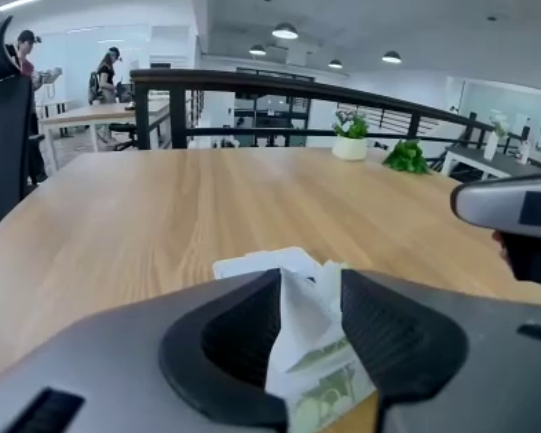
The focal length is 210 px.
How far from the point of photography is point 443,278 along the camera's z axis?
0.762 ft

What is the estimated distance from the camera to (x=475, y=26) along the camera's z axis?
179.3cm

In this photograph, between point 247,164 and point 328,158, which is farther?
point 328,158

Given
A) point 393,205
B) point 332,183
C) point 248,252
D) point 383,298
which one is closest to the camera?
point 383,298

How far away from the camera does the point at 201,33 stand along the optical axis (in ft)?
11.206

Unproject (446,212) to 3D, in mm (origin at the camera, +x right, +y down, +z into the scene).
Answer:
(398, 10, 378)

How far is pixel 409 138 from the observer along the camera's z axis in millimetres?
1140

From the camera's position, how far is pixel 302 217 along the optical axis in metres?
0.362

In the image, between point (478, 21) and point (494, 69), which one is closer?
point (478, 21)

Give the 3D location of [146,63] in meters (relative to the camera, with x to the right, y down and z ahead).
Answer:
(-2.900, -3.126, 3.577)

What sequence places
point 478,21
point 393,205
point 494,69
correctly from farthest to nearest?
point 494,69 → point 478,21 → point 393,205

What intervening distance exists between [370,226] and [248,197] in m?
0.237

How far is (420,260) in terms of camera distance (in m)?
0.265

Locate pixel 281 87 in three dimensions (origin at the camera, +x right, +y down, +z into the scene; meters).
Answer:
(0.029, -0.520, 0.737)

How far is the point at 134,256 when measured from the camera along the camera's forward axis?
0.266m

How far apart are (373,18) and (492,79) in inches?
140.69

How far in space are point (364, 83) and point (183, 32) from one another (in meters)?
5.146

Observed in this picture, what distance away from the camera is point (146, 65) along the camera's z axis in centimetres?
359.5

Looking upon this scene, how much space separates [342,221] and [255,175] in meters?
0.250

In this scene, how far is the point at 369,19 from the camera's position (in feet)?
9.773

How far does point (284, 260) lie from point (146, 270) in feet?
0.564

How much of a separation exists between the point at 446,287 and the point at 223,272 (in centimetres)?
27.3

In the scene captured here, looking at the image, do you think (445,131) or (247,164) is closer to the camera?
(247,164)
